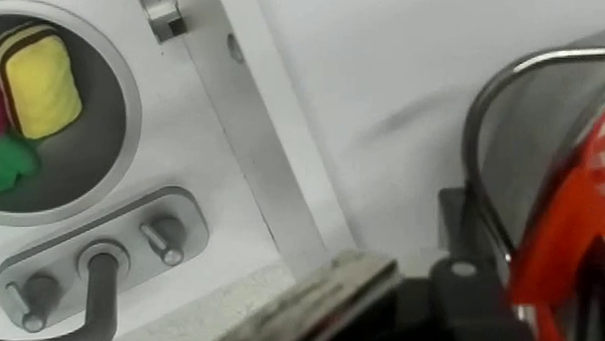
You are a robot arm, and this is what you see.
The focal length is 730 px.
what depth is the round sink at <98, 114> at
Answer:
586mm.
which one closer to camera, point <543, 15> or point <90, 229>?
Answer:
Point <543, 15>.
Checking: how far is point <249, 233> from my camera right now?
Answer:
612mm.
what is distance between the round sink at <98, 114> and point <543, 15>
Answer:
447mm.
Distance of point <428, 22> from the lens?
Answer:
192mm.
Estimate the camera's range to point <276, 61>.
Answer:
186mm.
